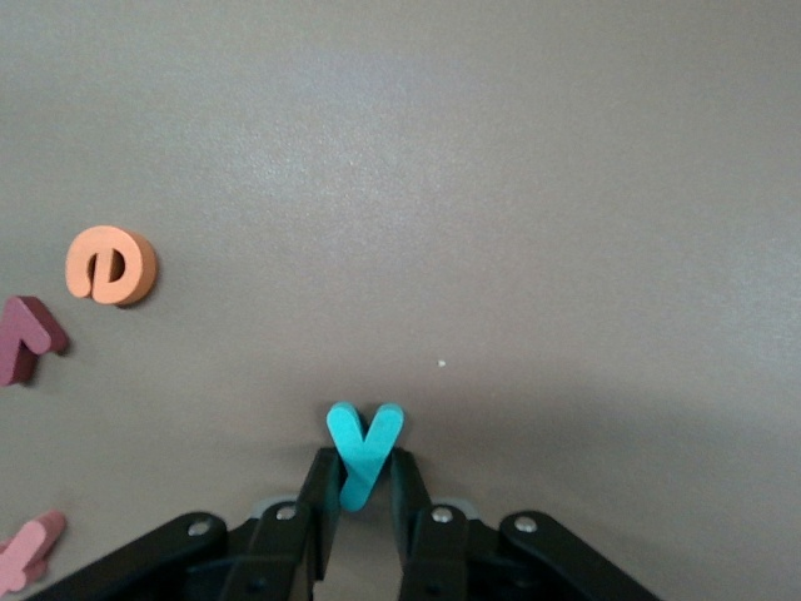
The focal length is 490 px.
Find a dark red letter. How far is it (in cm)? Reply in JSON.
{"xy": [29, 338], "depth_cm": 15.2}
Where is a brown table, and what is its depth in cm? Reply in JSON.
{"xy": [527, 188], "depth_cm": 15.3}
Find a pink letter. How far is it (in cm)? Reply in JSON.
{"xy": [29, 552], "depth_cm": 15.4}
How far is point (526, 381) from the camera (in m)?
0.154
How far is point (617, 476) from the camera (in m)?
0.153
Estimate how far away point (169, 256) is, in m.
0.159
